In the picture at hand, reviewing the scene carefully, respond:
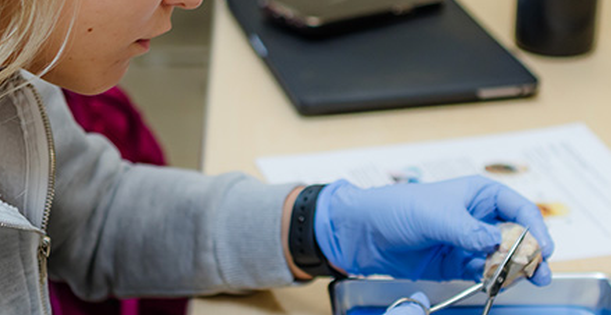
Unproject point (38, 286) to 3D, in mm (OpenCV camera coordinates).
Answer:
(-194, 94, 818)

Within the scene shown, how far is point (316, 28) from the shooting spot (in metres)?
1.28

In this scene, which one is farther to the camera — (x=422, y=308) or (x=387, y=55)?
(x=387, y=55)

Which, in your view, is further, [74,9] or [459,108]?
[459,108]

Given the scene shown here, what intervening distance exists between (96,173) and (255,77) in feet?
0.97

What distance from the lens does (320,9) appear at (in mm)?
1311

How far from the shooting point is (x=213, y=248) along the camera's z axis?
92 cm

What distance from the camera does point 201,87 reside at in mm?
2764

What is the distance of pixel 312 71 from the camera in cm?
121

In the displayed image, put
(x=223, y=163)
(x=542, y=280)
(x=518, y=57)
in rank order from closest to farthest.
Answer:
(x=542, y=280) → (x=223, y=163) → (x=518, y=57)

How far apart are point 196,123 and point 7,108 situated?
5.94ft

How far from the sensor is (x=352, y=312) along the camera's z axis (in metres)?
0.86

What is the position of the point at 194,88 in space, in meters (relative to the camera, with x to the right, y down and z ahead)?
(-0.27, -0.17, 2.76)

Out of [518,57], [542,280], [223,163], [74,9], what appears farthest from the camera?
[518,57]

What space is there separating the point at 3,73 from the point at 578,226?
53 cm

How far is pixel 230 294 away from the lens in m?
0.93

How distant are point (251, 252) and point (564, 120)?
0.43 m

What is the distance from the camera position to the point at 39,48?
714mm

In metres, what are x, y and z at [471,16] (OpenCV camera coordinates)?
(0.19, -0.17, 1.35)

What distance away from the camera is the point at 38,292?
0.82 metres

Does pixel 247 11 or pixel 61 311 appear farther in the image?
pixel 247 11

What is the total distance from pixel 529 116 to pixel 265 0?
0.35 metres

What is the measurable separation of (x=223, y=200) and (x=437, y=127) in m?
0.29
